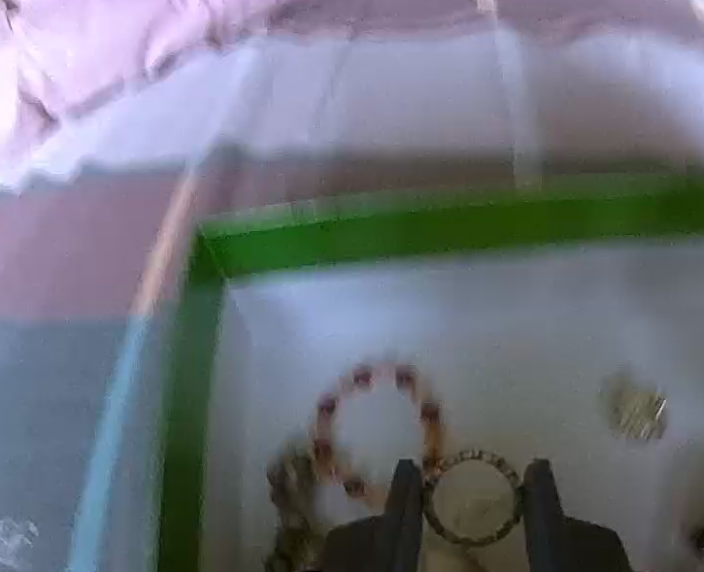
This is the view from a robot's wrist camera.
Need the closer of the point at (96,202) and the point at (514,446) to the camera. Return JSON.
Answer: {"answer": "point at (514,446)"}
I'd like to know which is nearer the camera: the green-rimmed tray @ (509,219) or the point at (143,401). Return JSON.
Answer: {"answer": "green-rimmed tray @ (509,219)"}
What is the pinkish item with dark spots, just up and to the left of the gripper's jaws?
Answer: A beaded bracelet
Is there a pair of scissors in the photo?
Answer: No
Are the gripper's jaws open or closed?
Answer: Partly open
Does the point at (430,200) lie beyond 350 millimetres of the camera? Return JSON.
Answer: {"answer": false}
